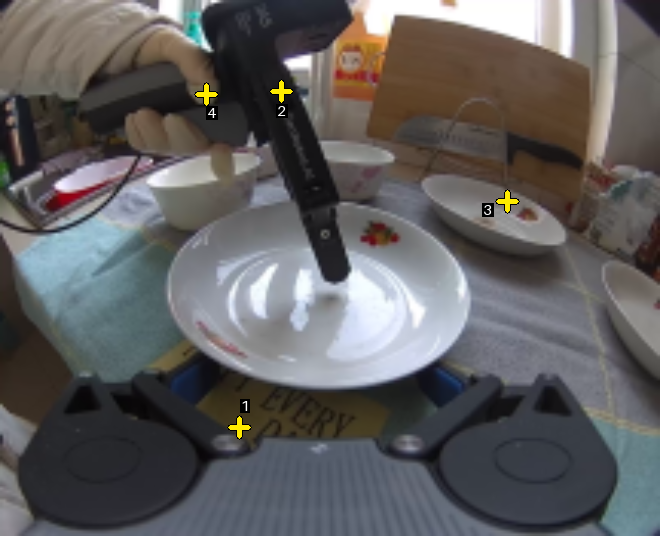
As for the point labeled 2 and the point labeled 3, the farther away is the point labeled 3.
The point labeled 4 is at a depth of 14.8 centimeters.
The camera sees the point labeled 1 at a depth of 12.6 centimeters.
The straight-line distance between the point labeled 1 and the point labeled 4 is 18.2 centimeters.
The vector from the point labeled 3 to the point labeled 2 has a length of 35.9 centimeters.
